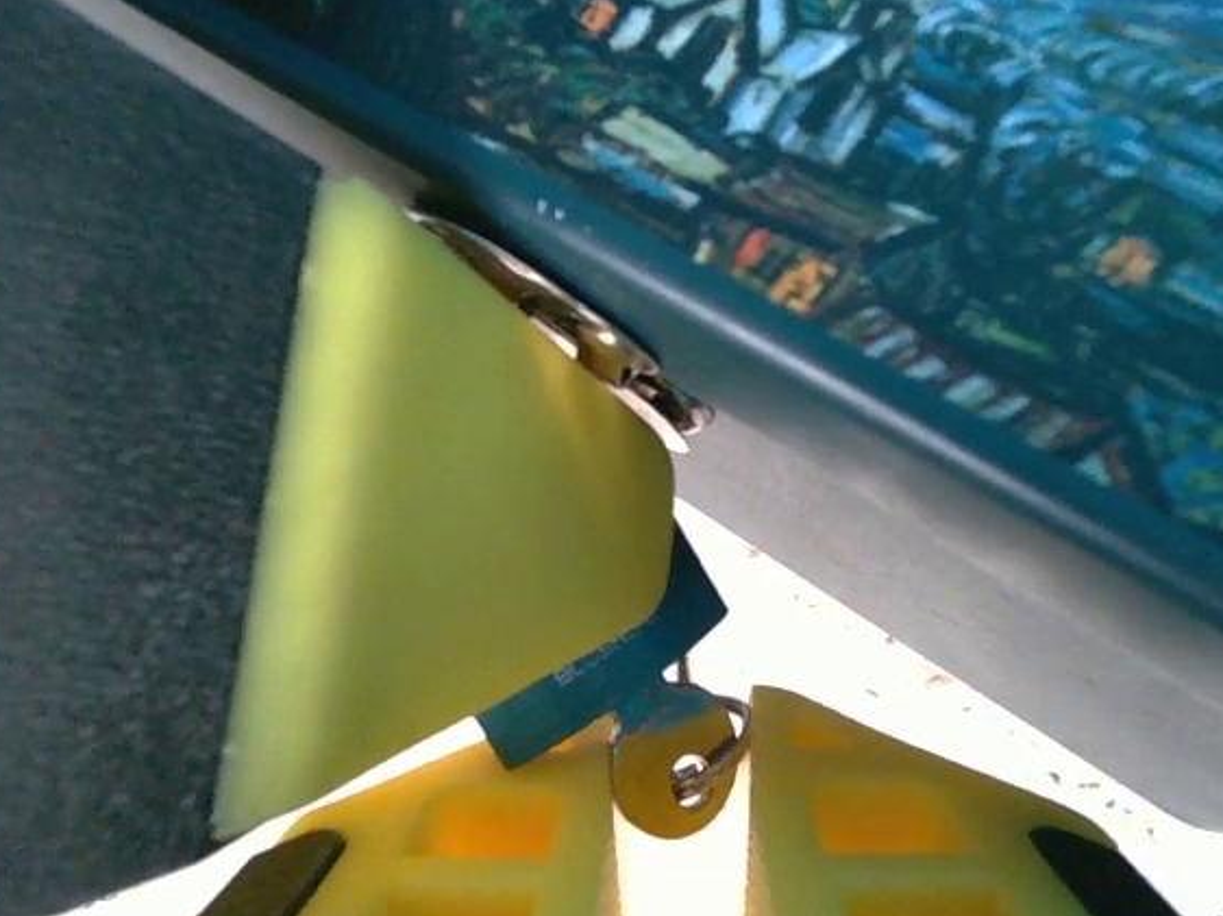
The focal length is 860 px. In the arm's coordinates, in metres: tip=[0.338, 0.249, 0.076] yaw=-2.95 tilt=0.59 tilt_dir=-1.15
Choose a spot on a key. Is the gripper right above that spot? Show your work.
Key: pixel (677, 766)
Going straight down, the gripper lands at: (681, 738)
Gap right in the image ≈ 0.001 m
Gap up in the image ≈ 0.001 m
Image right, in the arm's axes = (cos(yaw), sin(yaw)) = (cos(-2.95), sin(-2.95)) = (-0.982, -0.190)
Image up, in the arm's axes = (-sin(yaw), cos(yaw)) = (0.190, -0.982)
Move = gap right × image right + gap up × image up = 0.001 × (-0.982, -0.190) + 0.001 × (0.190, -0.982) = (-0.001, -0.001) m
New position = tip + move = (0.338, 0.249) + (-0.001, -0.001) = (0.337, 0.248) m
Distance to move = √((-0.001)² + (-0.001)²) = 0.001 m
Lined up (within 0.02 m)? 0.001 < 0.02, so yes
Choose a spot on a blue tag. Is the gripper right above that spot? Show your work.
Blue tag: pixel (601, 675)
Going straight down, the gripper lands at: (681, 738)
Gap right in the image ≈ -0.004 m
Gap up in the image ≈ 0.010 m
Image right, in the arm's axes = (cos(yaw), sin(yaw)) = (cos(-2.95), sin(-2.95)) = (-0.982, -0.190)
Image up, in the arm's axes = (-sin(yaw), cos(yaw)) = (0.190, -0.982)
Move = gap right × image right + gap up × image up = -0.004 × (-0.982, -0.190) + 0.010 × (0.190, -0.982) = (0.006, -0.009) m
New position = tip + move = (0.338, 0.249) + (0.006, -0.009) = (0.344, 0.240) m
Distance to move = √(0.006² + (-0.009)²) = 0.011 m
Lined up (within 0.02 m)? 0.011 < 0.02, so yes
